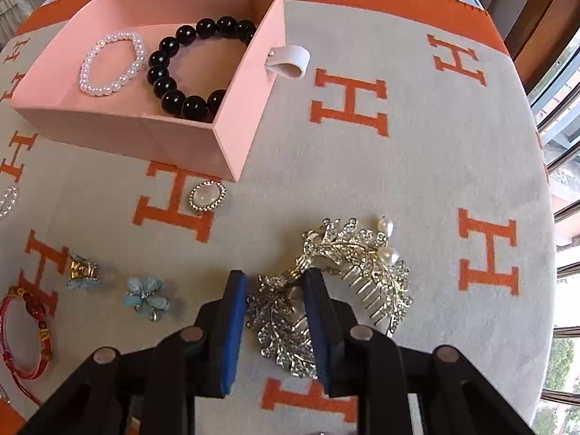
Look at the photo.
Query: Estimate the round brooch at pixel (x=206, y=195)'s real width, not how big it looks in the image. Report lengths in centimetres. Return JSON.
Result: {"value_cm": 1.9}
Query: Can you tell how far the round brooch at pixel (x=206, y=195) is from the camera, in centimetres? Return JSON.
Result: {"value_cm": 14.5}
